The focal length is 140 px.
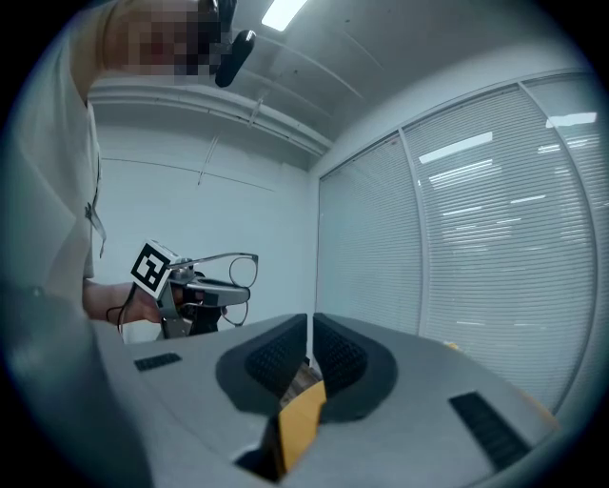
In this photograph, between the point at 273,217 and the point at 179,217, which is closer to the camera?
the point at 179,217

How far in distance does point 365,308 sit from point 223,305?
111.0 centimetres

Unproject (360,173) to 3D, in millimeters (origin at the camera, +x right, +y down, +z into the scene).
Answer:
(494, -650, 1250)

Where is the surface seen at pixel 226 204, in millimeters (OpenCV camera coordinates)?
(-866, -402, 1386)

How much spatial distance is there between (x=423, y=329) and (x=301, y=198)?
1.860 metres

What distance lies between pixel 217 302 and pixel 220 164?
1.752 m

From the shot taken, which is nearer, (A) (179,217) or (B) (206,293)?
(B) (206,293)

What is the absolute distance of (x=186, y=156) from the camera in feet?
3.771

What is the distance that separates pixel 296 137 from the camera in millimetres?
1516

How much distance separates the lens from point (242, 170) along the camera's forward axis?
4.948 ft

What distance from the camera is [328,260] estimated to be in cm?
147.0

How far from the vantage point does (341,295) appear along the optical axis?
1.267m

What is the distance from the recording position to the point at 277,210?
1.697 m

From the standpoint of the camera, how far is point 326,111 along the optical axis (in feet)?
5.269

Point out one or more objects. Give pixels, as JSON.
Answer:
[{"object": "glasses", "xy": [243, 270]}]

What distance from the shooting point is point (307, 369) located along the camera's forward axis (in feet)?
4.849

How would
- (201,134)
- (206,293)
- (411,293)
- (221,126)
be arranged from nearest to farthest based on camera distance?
(206,293) → (411,293) → (201,134) → (221,126)

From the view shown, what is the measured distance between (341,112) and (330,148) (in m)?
0.578
